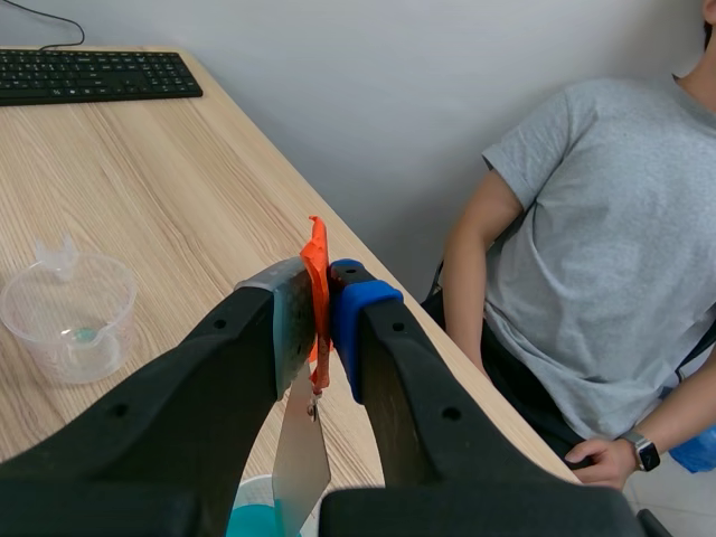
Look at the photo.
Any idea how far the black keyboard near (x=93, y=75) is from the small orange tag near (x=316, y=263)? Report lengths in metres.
0.717 metres
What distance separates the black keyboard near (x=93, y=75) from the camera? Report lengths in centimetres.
64.6 centimetres
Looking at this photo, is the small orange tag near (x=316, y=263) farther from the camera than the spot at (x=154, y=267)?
no
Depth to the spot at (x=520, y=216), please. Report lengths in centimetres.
81.5 centimetres
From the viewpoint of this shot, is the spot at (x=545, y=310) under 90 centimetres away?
yes
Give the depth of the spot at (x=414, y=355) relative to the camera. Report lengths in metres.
0.080 metres
